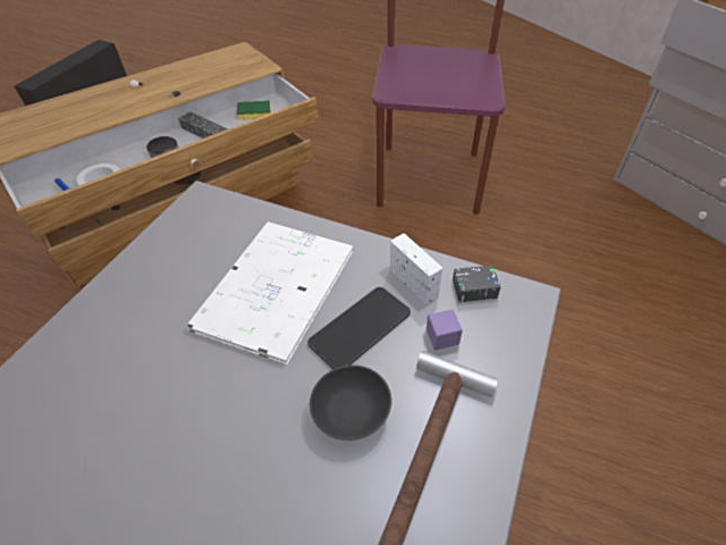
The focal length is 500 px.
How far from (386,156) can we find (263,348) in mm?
1604

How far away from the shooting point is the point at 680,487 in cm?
122.3

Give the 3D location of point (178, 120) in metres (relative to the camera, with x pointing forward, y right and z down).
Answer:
(1.627, -0.580, -0.480)

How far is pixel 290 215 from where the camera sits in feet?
2.991

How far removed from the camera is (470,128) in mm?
2306

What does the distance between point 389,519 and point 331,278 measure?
1.205 ft

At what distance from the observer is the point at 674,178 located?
71.38 inches

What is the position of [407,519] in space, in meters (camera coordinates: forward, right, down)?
(0.549, 0.050, 0.274)

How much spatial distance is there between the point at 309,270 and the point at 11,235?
5.231 ft

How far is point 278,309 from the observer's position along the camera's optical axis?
75.7cm

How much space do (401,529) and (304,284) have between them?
384 millimetres

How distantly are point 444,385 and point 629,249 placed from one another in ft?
4.759

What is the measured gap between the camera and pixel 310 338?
72.6cm

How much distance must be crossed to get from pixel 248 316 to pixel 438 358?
0.938 ft

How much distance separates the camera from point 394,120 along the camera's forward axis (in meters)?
2.354

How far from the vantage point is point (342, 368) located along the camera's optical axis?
2.201 feet

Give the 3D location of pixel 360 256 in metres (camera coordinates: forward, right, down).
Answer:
(0.842, -0.004, -0.028)

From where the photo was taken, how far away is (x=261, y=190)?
1.939 metres
